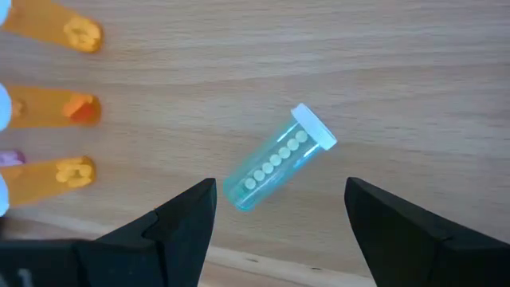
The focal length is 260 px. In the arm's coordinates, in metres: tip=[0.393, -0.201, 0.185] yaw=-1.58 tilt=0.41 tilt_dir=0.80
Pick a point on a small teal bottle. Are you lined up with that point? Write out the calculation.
Small teal bottle: pixel (304, 139)
Where the gripper would land: (297, 172)
Error right in the picture ≈ 0.003 m
Error up in the picture ≈ 0.019 m
Picture right, in the arm's axes = (cos(yaw), sin(yaw)) = (cos(-1.58), sin(-1.58)) = (-0.009, -1.000)
Picture up, in the arm's axes = (-sin(yaw), cos(yaw)) = (1.000, -0.009)
Move = error right × picture right + error up × picture up = 0.003 × (-0.009, -1.000) + 0.019 × (1.000, -0.009) = (0.019, -0.003) m
Goal = tip + move = (0.393, -0.201) + (0.019, -0.003) = (0.412, -0.204) m
Length of the move = √(0.019² + (-0.003)²) = 0.019 m
Lined up (within 0.02 m)? 0.019 < 0.02, so yes
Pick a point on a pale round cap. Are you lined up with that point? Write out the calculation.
Pale round cap: pixel (5, 104)
Where the gripper would land: (297, 172)
Error right in the picture ≈ -0.129 m
Error up in the picture ≈ 0.036 m
Picture right, in the arm's axes = (cos(yaw), sin(yaw)) = (cos(-1.58), sin(-1.58)) = (-0.009, -1.000)
Picture up, in the arm's axes = (-sin(yaw), cos(yaw)) = (1.000, -0.009)
Move = error right × picture right + error up × picture up = -0.129 × (-0.009, -1.000) + 0.036 × (1.000, -0.009) = (0.037, 0.129) m
Goal = tip + move = (0.393, -0.201) + (0.037, 0.129) = (0.430, -0.072) m
Length of the move = √(0.037² + 0.129²) = 0.134 m
Lined up (within 0.02 m)? 0.134 ≥ 0.02, so no
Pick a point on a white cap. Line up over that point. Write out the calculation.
White cap: pixel (315, 128)
Where the gripper would land: (297, 172)
Error right in the picture ≈ 0.010 m
Error up in the picture ≈ 0.025 m
Picture right, in the arm's axes = (cos(yaw), sin(yaw)) = (cos(-1.58), sin(-1.58)) = (-0.009, -1.000)
Picture up, in the arm's axes = (-sin(yaw), cos(yaw)) = (1.000, -0.009)
Move = error right × picture right + error up × picture up = 0.010 × (-0.009, -1.000) + 0.025 × (1.000, -0.009) = (0.025, -0.010) m
Goal = tip + move = (0.393, -0.201) + (0.025, -0.010) = (0.418, -0.211) m
Length of the move = √(0.025² + (-0.010)²) = 0.027 m
Lined up before the move (within 0.02 m)? 0.027 ≥ 0.02, so no
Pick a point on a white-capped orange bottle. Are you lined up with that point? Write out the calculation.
White-capped orange bottle: pixel (33, 182)
Where the gripper would land: (297, 172)
Error right in the picture ≈ -0.142 m
Error up in the picture ≈ -0.005 m
Picture right, in the arm's axes = (cos(yaw), sin(yaw)) = (cos(-1.58), sin(-1.58)) = (-0.009, -1.000)
Picture up, in the arm's axes = (-sin(yaw), cos(yaw)) = (1.000, -0.009)
Move = error right × picture right + error up × picture up = -0.142 × (-0.009, -1.000) + (-0.005) × (1.000, -0.009) = (-0.004, 0.142) m
Goal = tip + move = (0.393, -0.201) + (-0.004, 0.142) = (0.389, -0.059) m
Length of the move = √((-0.004)² + 0.142²) = 0.142 m
Lined up (within 0.02 m)? 0.142 ≥ 0.02, so no
